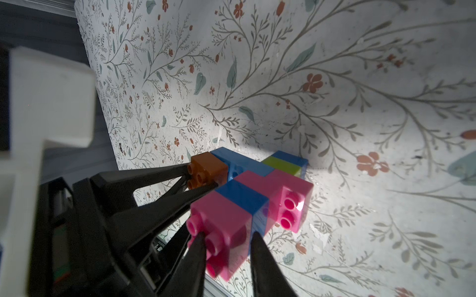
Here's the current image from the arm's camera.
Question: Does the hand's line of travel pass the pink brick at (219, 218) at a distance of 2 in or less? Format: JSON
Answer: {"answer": true}

